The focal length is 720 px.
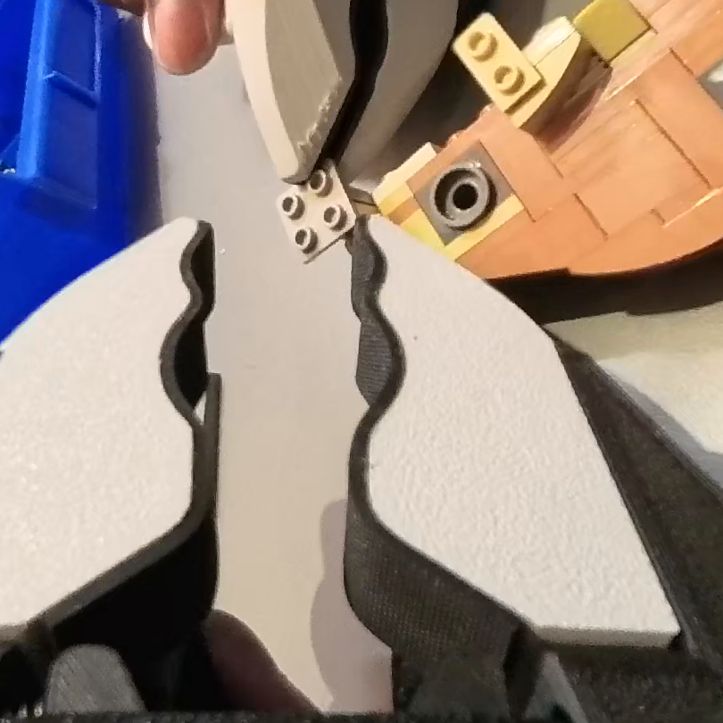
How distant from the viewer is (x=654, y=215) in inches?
4.51

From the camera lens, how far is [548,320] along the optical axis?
144 millimetres

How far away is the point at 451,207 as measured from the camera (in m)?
0.14

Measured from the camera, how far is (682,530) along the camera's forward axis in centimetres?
7.7

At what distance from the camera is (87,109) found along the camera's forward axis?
0.855 ft

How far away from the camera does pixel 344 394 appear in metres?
0.17

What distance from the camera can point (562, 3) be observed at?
0.17 meters

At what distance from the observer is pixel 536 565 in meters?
0.07

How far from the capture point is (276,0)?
12.7 centimetres
